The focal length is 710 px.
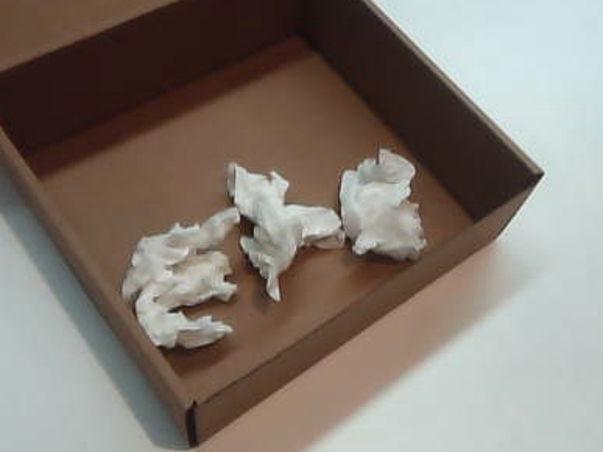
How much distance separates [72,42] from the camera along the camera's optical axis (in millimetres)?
348

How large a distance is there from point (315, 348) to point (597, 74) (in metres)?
0.288

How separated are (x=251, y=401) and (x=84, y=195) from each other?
0.469 feet

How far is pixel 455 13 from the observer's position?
478mm

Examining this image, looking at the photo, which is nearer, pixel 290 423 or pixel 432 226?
pixel 290 423

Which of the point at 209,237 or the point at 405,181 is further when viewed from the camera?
the point at 405,181

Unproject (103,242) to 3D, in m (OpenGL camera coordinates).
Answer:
(-0.100, -0.008, -0.361)

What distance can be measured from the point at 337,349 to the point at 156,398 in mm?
89

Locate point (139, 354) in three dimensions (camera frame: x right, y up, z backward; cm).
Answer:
(-6.8, -5.4, -29.7)

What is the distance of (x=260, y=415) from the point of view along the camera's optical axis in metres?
0.329

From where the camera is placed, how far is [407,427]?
1.096ft

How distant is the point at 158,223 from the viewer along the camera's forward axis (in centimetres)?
37.0

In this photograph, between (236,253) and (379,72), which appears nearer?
(236,253)

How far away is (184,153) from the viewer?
0.394 m

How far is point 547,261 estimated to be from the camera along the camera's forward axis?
39.0cm

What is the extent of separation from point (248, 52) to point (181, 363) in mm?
198

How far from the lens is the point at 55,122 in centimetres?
37.7
